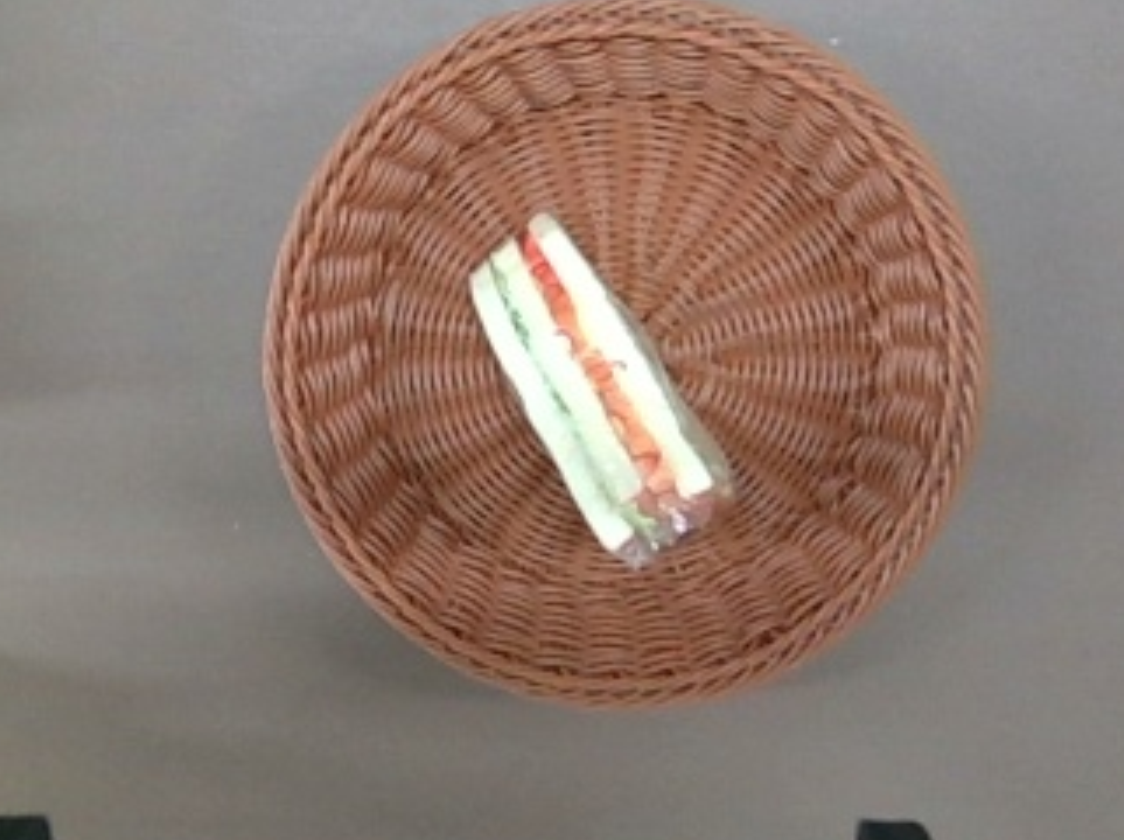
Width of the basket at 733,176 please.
0.292 m

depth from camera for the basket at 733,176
0.581 m

